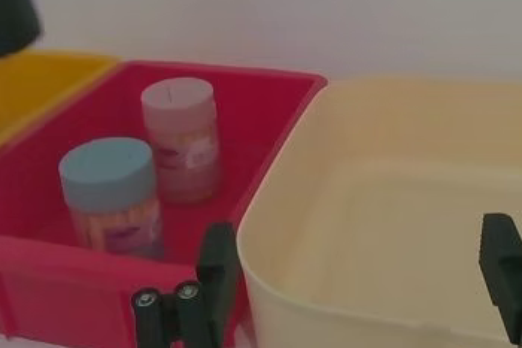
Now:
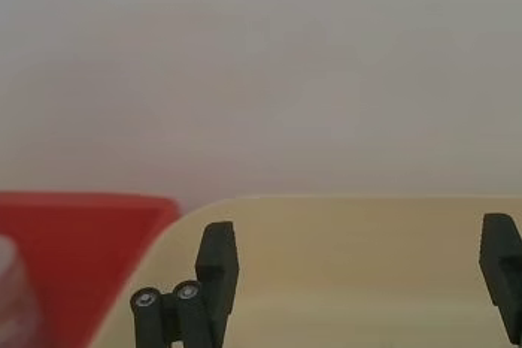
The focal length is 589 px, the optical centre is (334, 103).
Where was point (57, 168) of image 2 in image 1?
[215, 57]
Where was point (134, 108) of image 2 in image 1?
[290, 10]
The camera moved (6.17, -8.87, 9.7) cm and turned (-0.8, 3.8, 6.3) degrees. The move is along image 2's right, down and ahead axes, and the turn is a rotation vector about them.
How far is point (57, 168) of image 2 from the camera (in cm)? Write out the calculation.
Match in image 1: (215, 57)
Lens distortion: small
Without the rotation = (215, 57) rotated by (0.8, -3.8, -6.3) degrees = (169, 64)
Shift in x = 169 - 57 = 112 px
Pixels from centre = 169 - 334 = -165 px
Depth = (focal length · move right - pixels from centre · move ahead) / shift = (589 · 6.17 - (-165) · 9.7) / 112 = (3634.13 - (-1600.5)) / 112 = 5234.63 / 112 = 46.7 cm
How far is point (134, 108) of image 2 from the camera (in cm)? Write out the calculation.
Match in image 1: (290, 10)
Lens distortion: small
Without the rotation = (290, 10) rotated by (0.8, -3.8, -6.3) degrees = (240, 8)
Shift in x = 240 - 134 = 106 px
Pixels from centre = 240 - 334 = -94 px
Depth = (focal length · move right - pixels from centre · move ahead) / shift = (589 · 6.17 - (-94) · 9.7) / 106 = (3634.13 - (-911.8)) / 106 = 4545.93 / 106 = 42.9 cm
